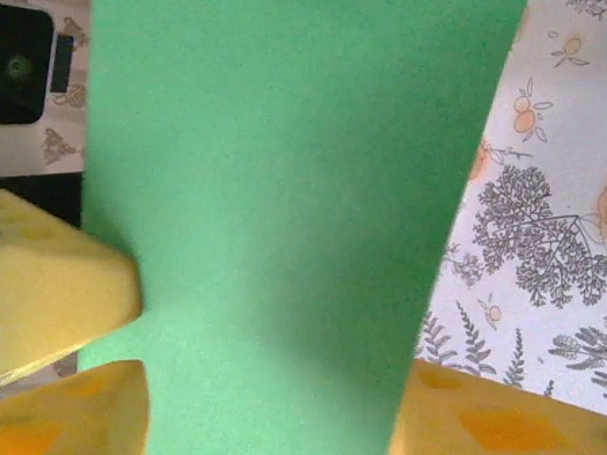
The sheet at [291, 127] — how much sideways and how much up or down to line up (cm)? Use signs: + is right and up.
(+0.5, +4.2)

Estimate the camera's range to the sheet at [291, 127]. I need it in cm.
9.1

